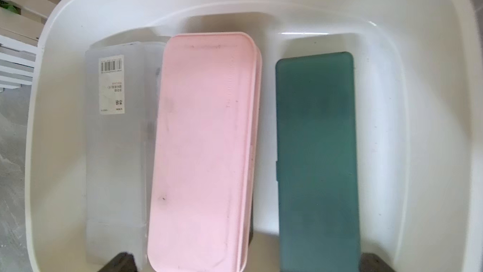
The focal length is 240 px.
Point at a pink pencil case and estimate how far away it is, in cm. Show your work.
Location: (207, 119)
Opposite edges: (154, 156), (254, 163)
Size in the image = √((254 - 154)² + (163 - 156)²) = 100 px
True size ≈ 9.4 cm
Depth = focal length × true size / size in the image = 240 × 9.4 / 100 = 22.6 cm
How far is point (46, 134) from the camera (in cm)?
24.9
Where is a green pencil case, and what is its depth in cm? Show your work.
Location: (314, 81)
Opposite edges: (277, 179), (356, 176)
Size in the image = √((356 - 277)² + (179 - 176)²) = 79 px
True size ≈ 6.7 cm
Depth = focal length × true size / size in the image = 240 × 6.7 / 79 = 20.4 cm
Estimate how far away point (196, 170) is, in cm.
21.3
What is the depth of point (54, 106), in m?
0.252
